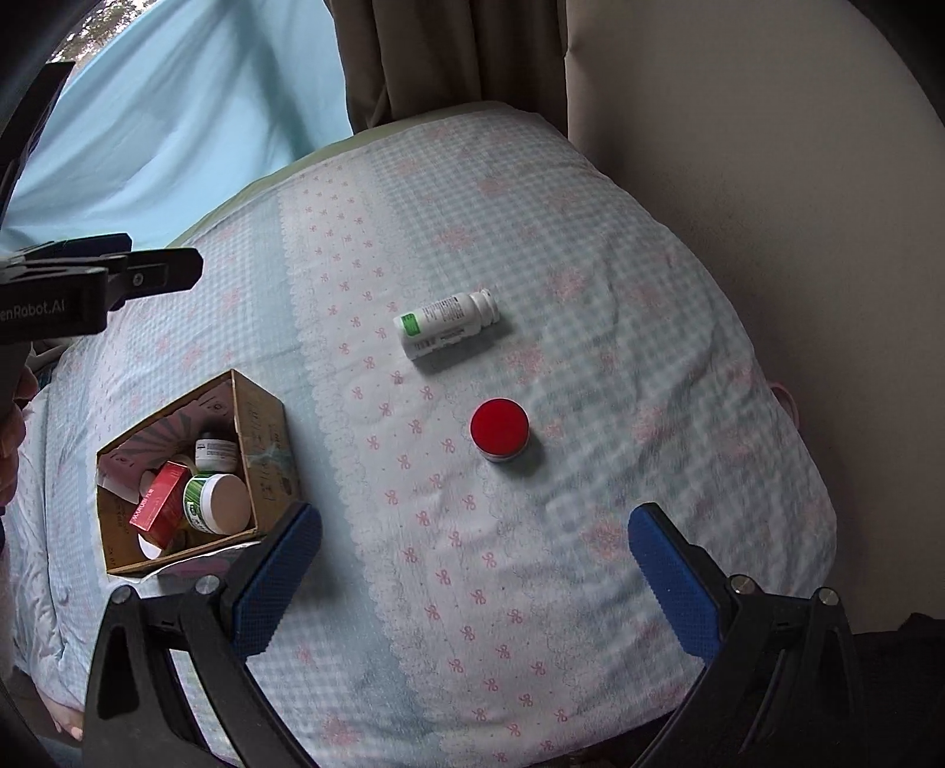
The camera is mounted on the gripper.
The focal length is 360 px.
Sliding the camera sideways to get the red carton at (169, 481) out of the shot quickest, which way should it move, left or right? right
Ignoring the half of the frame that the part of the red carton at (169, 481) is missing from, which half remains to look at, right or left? left
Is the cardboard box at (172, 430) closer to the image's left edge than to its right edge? yes
